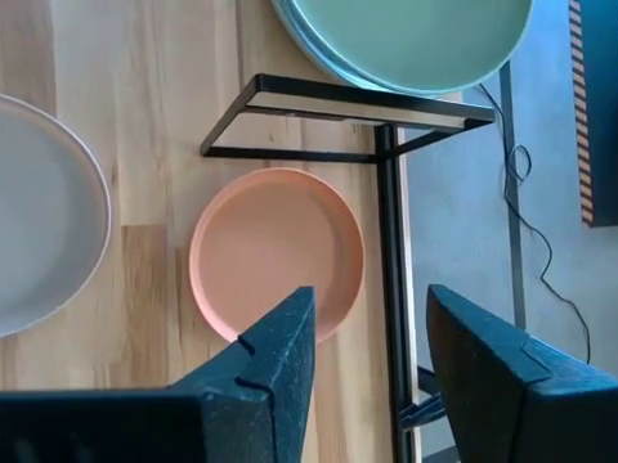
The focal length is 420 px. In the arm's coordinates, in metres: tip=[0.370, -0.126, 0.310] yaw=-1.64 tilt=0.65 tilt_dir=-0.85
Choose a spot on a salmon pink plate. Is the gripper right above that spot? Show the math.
Salmon pink plate: pixel (276, 251)
Spot straight below the gripper: (188, 276)
Error right in the image ≈ 0.090 m
Error up in the image ≈ 0.025 m
Image right, in the arm's axes = (cos(yaw), sin(yaw)) = (cos(-1.64), sin(-1.64)) = (-0.069, -0.998)
Image up, in the arm's axes = (-sin(yaw), cos(yaw)) = (0.998, -0.069)
Move = error right × image right + error up × image up = 0.090 × (-0.069, -0.998) + 0.025 × (0.998, -0.069) = (0.019, -0.092) m
Target = tip + move = (0.370, -0.126) + (0.019, -0.092) = (0.389, -0.218) m
Length of the move = √(0.019² + (-0.092)²) = 0.094 m
Lined up (within 0.02 m)? 0.094 ≥ 0.02, so no
